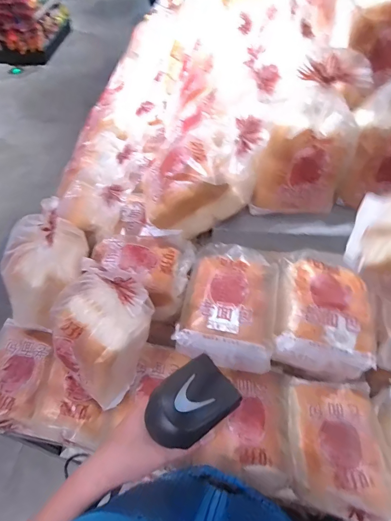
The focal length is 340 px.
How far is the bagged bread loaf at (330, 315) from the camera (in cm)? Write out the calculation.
Endpoints: (323, 253), (324, 379)
Actual span ≈ 21.6 cm
Apparent span = √((324 - 323)² + (379 - 253)²) = 126 px
Distance from the camera = focal length · actual span / apparent span = 340 · 21.6 / 126 = 58.3 cm
